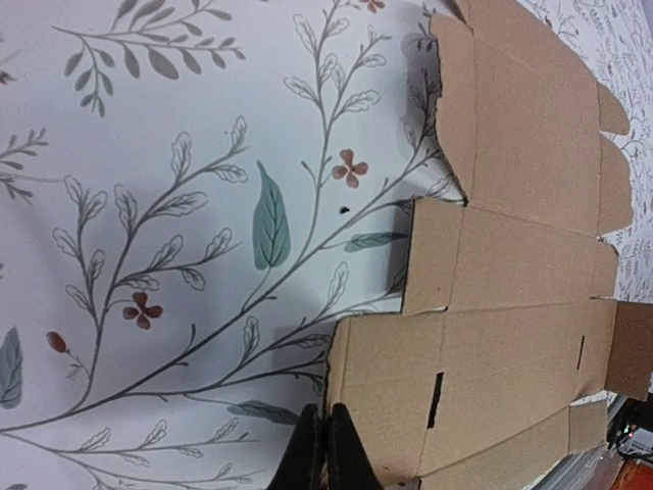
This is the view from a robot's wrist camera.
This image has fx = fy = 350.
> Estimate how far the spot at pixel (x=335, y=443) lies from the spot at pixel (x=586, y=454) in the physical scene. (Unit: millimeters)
486 millimetres
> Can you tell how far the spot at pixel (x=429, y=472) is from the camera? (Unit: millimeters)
Approximately 150 millimetres.
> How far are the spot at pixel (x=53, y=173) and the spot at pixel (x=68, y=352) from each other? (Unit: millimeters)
I'd say 58 millimetres.
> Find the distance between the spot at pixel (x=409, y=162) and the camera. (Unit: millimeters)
Roughly 137 millimetres from the viewpoint.
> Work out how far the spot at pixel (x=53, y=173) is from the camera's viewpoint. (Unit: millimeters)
84 millimetres from the camera.
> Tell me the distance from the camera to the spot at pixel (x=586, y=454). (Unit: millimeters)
310 millimetres.
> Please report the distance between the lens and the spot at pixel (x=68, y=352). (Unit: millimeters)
The camera is 89 millimetres from the spot at pixel (x=68, y=352).
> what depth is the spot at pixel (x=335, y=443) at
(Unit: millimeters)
It's about 71 millimetres away.
